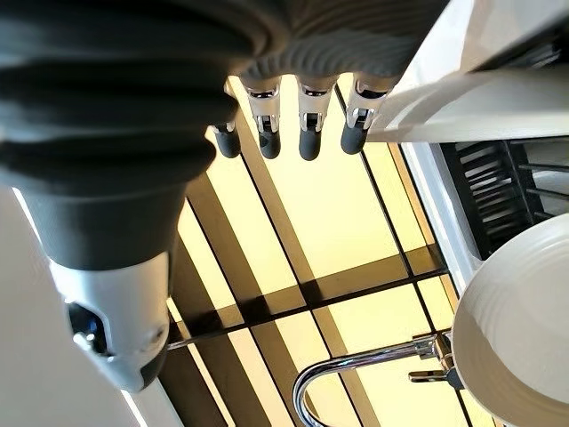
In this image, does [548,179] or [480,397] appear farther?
[548,179]

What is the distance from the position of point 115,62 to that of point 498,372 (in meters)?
0.377

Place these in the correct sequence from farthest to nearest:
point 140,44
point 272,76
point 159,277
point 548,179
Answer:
1. point 548,179
2. point 272,76
3. point 159,277
4. point 140,44

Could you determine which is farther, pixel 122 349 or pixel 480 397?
pixel 480 397

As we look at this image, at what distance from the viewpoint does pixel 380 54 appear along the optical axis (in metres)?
0.080

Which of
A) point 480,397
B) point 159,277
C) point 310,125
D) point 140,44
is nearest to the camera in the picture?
point 140,44

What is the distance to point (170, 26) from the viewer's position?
0.143ft

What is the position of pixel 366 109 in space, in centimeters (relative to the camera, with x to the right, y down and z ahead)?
(4.4, -5.4, 12.9)

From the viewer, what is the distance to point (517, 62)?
158mm

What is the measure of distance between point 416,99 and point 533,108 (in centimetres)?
5.8

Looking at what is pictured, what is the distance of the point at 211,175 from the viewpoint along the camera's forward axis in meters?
0.883

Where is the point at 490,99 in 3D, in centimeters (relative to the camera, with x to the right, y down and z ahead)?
(10.7, -6.2, 13.6)

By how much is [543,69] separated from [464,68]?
6.9 centimetres

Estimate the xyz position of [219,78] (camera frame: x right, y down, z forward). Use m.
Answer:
(-0.010, -0.030, 0.057)

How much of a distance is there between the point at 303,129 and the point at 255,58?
0.357 feet

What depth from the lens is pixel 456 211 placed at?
449 millimetres

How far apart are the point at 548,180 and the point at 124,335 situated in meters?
0.485

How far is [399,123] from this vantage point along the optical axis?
17.7 centimetres

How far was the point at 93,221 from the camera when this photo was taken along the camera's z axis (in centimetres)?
5.2

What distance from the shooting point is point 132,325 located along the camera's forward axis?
65 mm

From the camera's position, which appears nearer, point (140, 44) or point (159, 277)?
point (140, 44)

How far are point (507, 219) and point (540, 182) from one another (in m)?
0.070

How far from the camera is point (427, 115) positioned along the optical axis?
0.522 feet
